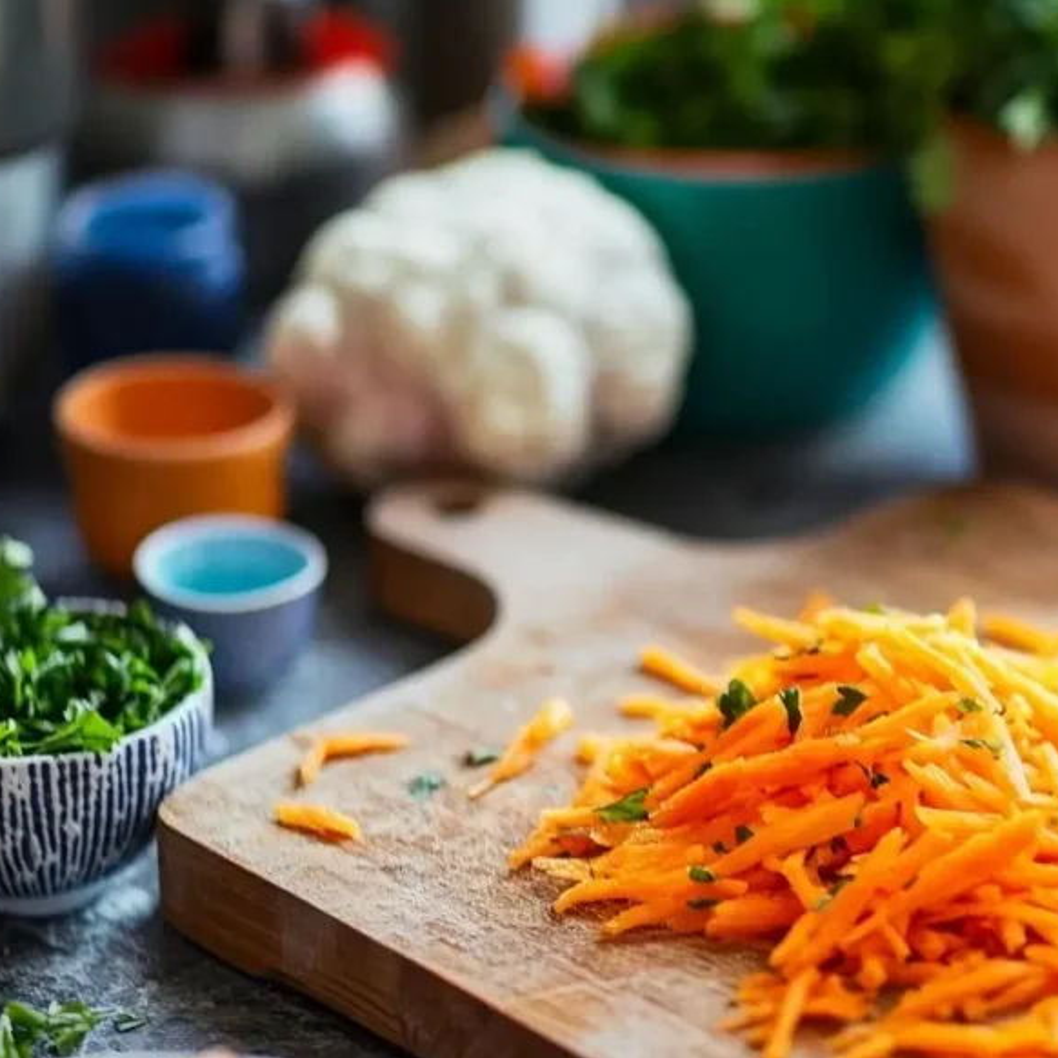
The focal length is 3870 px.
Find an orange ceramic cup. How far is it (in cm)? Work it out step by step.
Position in the image: (169, 448)
Edge pixels: (69, 471), (293, 417)
Size in the image = √((293 − 69)² + (471 − 417)²) = 230 px
True size ≈ 7.0 cm
Distance = focal length × true size / size in the image = 3870 × 7.0 / 230 = 117.8 cm
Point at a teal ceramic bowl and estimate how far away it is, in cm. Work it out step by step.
Position in the image: (775, 271)
Edge pixels: (499, 100), (898, 369)
Size in the image = √((898 − 499)² + (369 − 100)²) = 481 px
True size ≈ 15.9 cm
Distance = focal length × true size / size in the image = 3870 × 15.9 / 481 = 127.9 cm
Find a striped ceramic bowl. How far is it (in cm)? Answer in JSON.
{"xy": [44, 811], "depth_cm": 99.3}
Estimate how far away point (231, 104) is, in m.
1.332
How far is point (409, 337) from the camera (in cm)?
120.4
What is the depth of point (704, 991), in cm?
94.9
